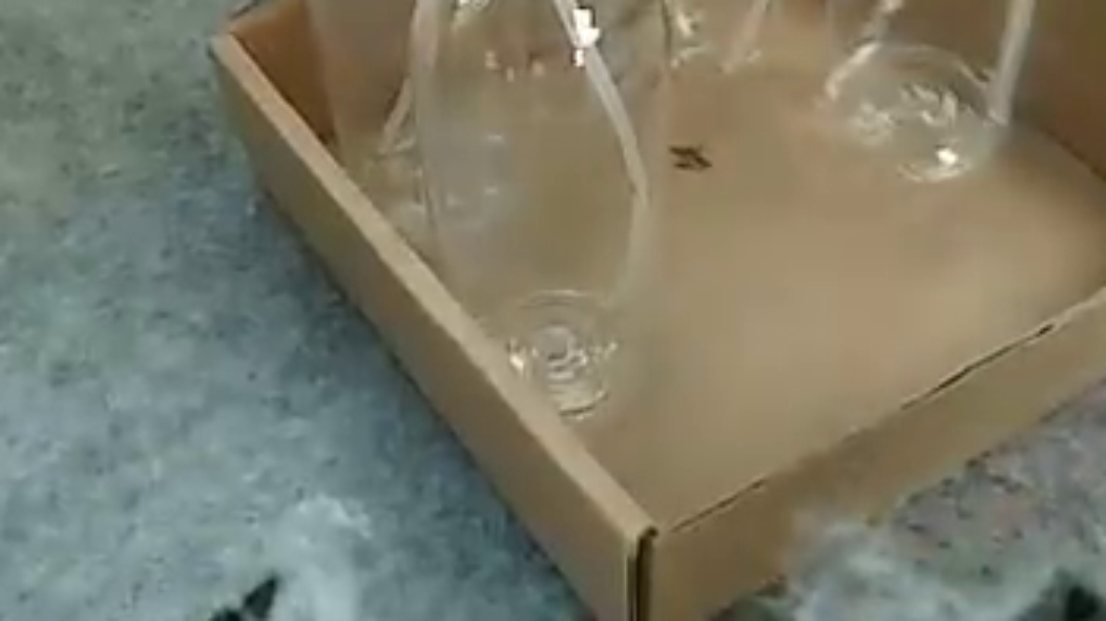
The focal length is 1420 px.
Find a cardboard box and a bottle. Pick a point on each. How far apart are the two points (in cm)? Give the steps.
Cardboard box: at (864, 326), depth ≈ 28.1 cm
Bottle: at (543, 33), depth ≈ 21.0 cm
Difference in the image plane ≈ 8.2 cm
Depth difference = 28.1 − 21.0 = 7.1 cm
Straight-line distance = √(difference in the image plane² + depth difference²) = √(8.2² + 7.1²) = 10.8 cm
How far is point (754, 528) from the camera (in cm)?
23.0
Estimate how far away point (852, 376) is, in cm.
27.5
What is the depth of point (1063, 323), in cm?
23.3
